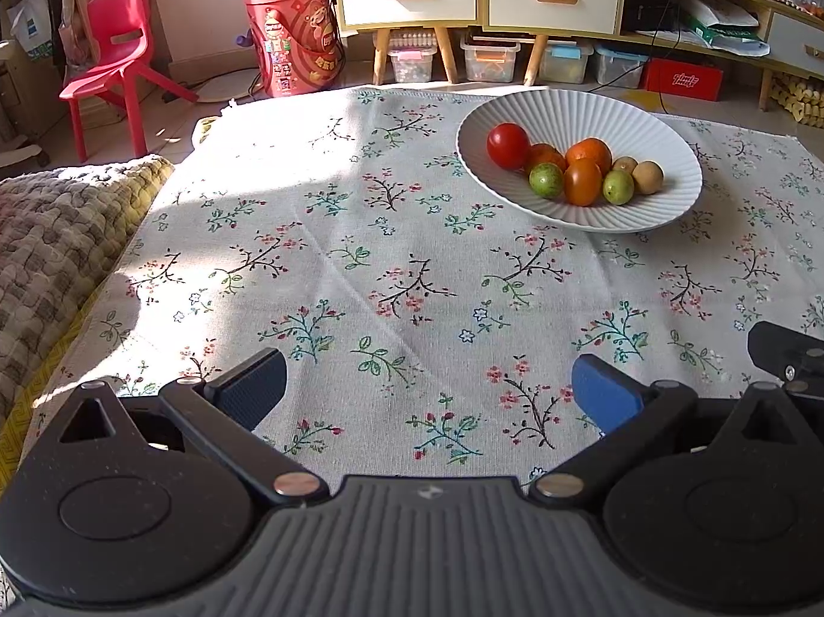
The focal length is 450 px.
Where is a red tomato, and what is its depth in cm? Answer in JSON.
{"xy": [508, 144], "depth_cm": 33.6}
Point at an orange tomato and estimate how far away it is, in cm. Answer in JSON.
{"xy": [581, 178], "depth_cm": 32.2}
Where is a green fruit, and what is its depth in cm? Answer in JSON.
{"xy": [544, 176], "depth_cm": 32.0}
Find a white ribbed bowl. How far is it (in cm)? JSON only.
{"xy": [555, 117], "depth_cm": 40.9}
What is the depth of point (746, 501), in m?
0.05
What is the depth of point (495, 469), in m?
0.21
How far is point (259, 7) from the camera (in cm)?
104.5
